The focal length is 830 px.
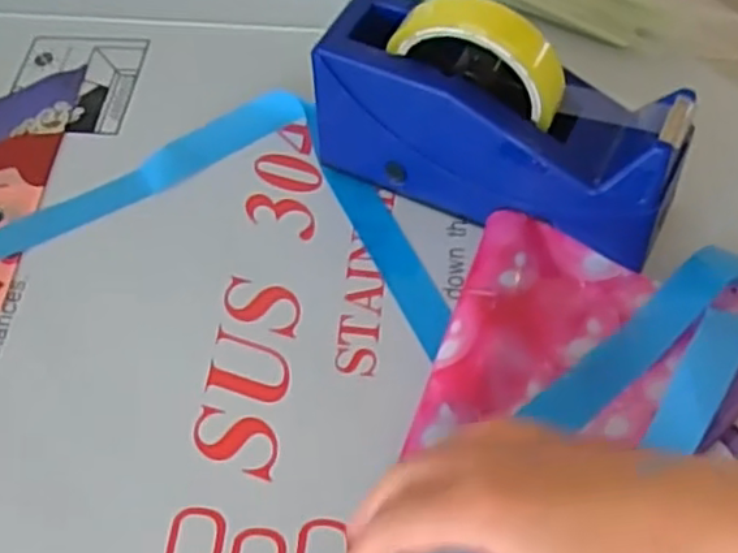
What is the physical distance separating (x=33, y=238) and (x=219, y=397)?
171mm

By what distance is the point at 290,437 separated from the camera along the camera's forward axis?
43.4 cm

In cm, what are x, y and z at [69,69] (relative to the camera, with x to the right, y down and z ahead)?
(-21.8, -15.1, 59.5)

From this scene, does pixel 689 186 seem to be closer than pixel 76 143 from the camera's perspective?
Yes

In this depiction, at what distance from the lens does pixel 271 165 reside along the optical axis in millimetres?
535

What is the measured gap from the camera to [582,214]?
1.440 feet

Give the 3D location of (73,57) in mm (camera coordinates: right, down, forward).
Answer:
(-218, -161, 603)

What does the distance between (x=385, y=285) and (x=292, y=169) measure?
0.354 ft

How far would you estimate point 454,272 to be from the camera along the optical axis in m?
0.481

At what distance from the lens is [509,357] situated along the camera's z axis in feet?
1.414

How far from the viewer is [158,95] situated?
0.580m

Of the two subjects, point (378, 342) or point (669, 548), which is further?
point (378, 342)

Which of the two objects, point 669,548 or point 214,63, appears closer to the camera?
point 669,548

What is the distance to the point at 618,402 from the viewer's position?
425 millimetres

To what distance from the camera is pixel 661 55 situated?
1.791 feet

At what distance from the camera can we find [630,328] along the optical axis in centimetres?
44.5

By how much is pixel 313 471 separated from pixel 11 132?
12.87 inches

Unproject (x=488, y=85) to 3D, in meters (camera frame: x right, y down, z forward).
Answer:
(0.063, -0.100, 0.432)

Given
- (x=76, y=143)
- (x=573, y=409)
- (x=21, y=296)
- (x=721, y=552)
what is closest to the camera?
(x=721, y=552)

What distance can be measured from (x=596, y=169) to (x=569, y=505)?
22.1 centimetres

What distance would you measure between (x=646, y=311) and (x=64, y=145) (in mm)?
386

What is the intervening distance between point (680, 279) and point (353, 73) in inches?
8.32

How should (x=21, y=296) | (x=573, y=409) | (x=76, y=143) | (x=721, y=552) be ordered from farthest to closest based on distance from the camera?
(x=76, y=143) > (x=21, y=296) > (x=573, y=409) > (x=721, y=552)
